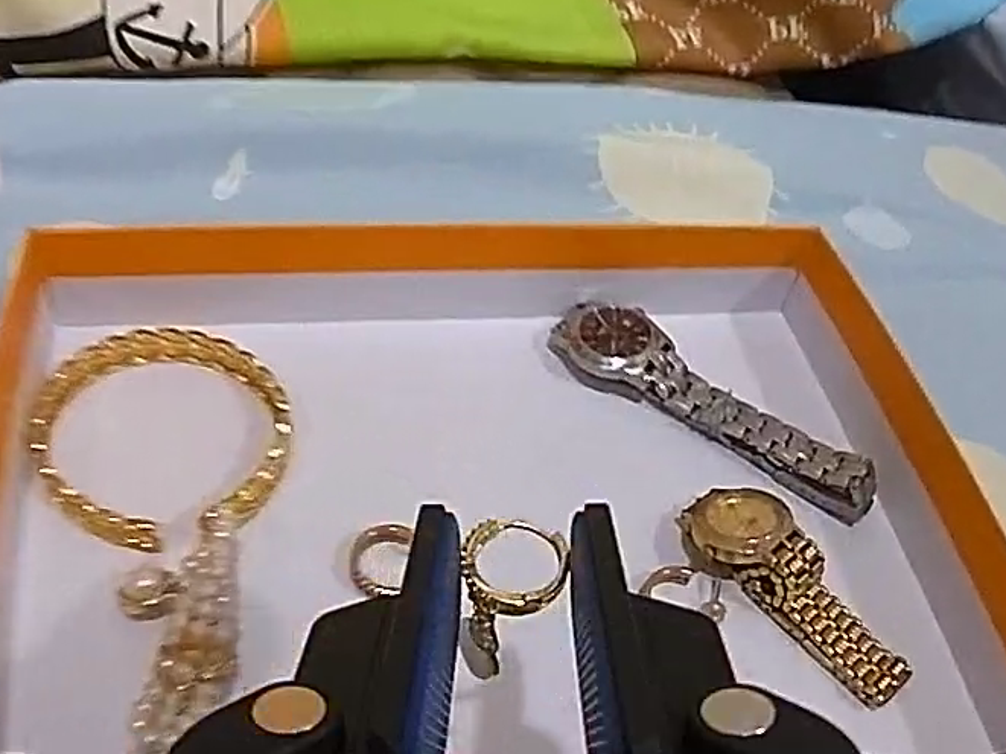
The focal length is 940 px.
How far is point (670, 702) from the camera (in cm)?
8.2
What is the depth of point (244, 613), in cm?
17.4
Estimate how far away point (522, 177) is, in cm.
29.1
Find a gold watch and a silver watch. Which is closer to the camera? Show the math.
Gold watch: pixel (735, 532), depth: about 19.9 cm
Silver watch: pixel (608, 346), depth: about 23.3 cm
Depths: 19.9 < 23.3
Closer: gold watch
